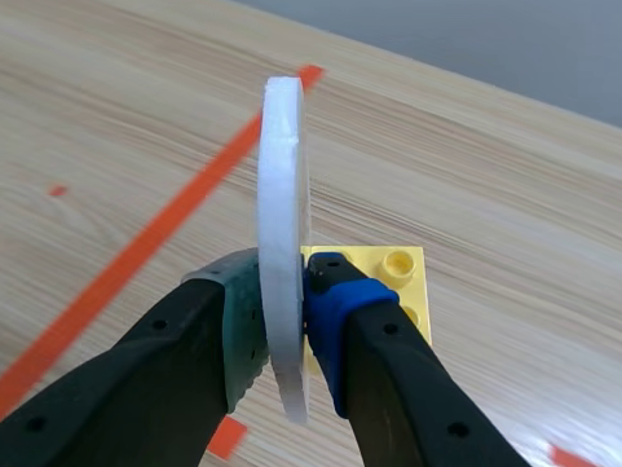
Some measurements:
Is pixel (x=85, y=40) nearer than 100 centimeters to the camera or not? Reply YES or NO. YES
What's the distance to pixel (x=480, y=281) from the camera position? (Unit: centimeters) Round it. About 33 centimeters.
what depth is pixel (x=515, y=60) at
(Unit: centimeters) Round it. Roughly 115 centimeters.
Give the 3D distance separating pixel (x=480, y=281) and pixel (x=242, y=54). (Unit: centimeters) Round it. Around 31 centimeters.
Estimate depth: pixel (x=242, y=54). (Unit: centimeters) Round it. About 48 centimeters from the camera.
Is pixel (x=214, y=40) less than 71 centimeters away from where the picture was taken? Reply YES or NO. YES
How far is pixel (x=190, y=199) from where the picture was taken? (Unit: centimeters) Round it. Close to 37 centimeters.
